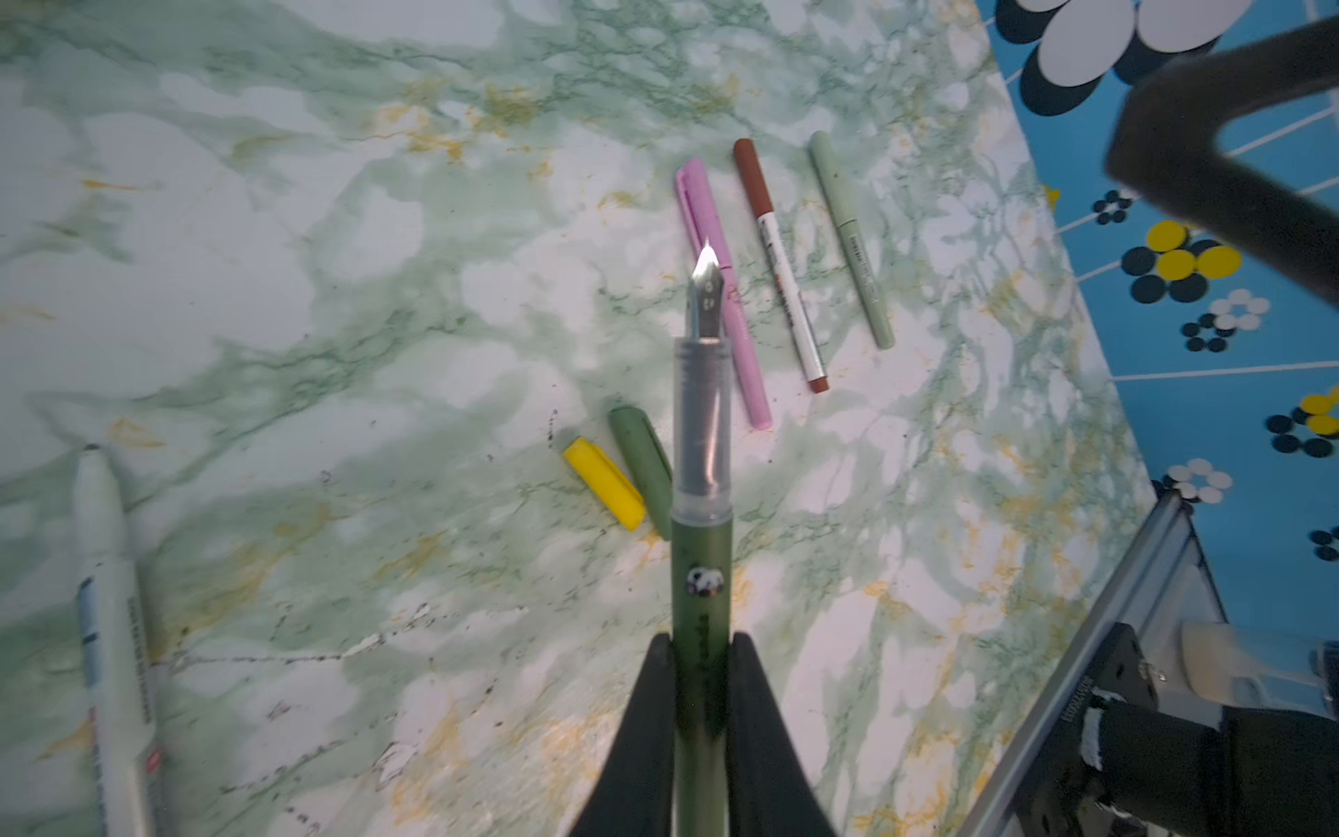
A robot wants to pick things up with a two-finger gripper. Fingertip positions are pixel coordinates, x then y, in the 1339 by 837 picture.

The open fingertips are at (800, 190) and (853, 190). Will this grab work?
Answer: Yes

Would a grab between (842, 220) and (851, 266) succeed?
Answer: No

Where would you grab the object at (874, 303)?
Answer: [[813, 224], [864, 225]]

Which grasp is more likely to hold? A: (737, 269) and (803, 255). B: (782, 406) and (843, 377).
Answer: A

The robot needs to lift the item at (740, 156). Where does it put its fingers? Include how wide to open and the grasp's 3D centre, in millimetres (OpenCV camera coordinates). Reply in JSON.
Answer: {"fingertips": [[734, 263], [806, 262]], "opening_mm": 53, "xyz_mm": [42, -67, 268]}

